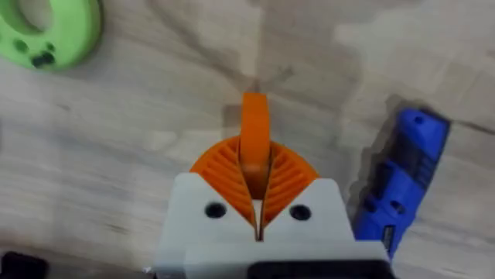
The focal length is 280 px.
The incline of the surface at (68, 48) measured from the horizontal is 1 deg.
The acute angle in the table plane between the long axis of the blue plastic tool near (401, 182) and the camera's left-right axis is 80 deg.
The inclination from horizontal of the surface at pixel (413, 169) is 13 deg.
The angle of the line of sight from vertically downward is 26 deg.
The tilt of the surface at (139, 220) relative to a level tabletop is 0 deg.
